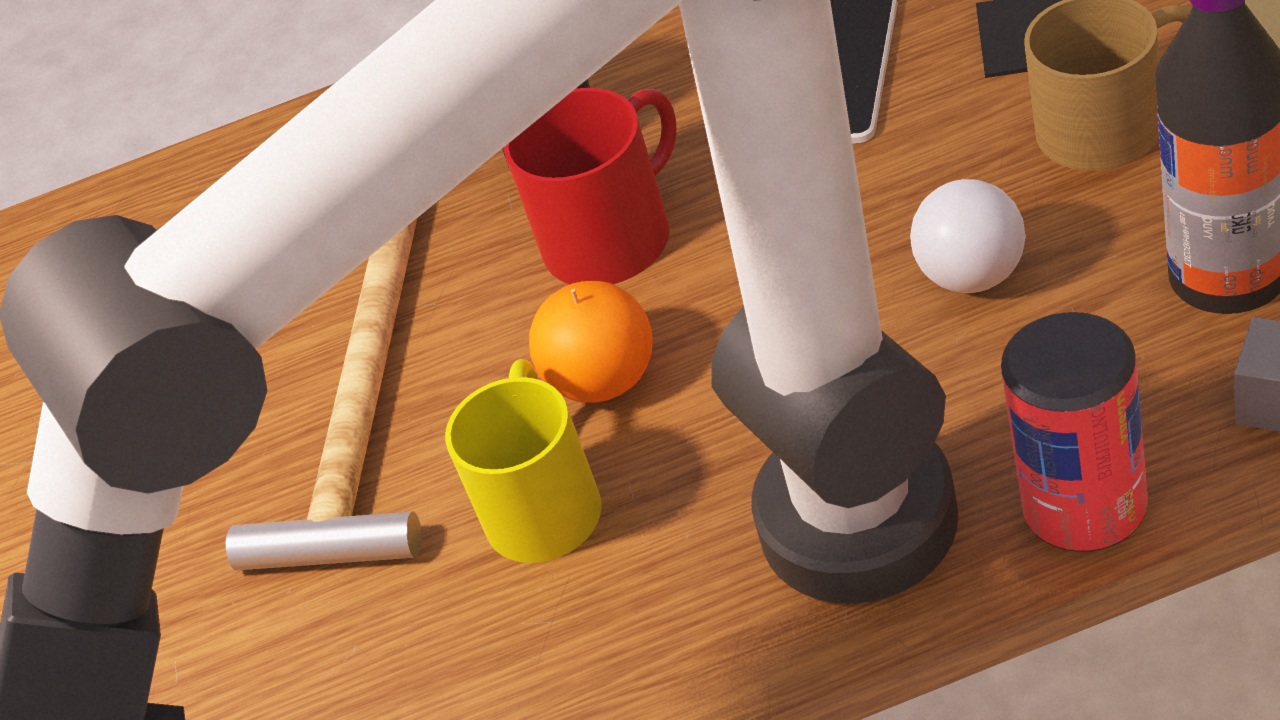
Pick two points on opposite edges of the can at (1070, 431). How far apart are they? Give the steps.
Actual size ≈ 6.4 cm
Opposite edges: (1012, 437), (1141, 425)
Size in the image = √((1141 − 1012)² + (437 − 425)²) = 130 px
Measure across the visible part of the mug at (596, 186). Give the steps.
Actual size ≈ 8.9 cm
Opposite edges: (516, 186), (657, 186)
Size in the image = 657 − 516 = 141 px
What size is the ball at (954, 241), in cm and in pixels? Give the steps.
Actual size ≈ 6.5 cm
Opposite edges: (917, 261), (1018, 210)
Size in the image = √((1018 − 917)² + (261 − 210)²) = 113 px
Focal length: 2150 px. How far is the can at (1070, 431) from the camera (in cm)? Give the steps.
Depth = focal length × actual size / size in the image = 2150 × 6.4 / 130 = 105.8 cm
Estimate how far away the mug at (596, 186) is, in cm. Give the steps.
Depth = focal length × actual size / size in the image = 2150 × 8.9 / 141 = 135.7 cm
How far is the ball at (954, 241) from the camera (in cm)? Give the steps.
Depth = focal length × actual size / size in the image = 2150 × 6.5 / 113 = 123.7 cm
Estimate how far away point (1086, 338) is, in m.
1.073
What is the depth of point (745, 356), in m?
1.088
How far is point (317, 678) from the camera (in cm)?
119.3
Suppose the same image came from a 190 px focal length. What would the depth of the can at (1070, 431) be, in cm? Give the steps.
Depth = focal length × actual size / size in the image = 190 × 6.4 / 130 = 9.4 cm
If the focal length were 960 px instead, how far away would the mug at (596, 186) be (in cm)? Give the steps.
Depth = focal length × actual size / size in the image = 960 × 8.9 / 141 = 60.6 cm
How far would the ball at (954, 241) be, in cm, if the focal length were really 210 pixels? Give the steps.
Depth = focal length × actual size / size in the image = 210 × 6.5 / 113 = 12.1 cm
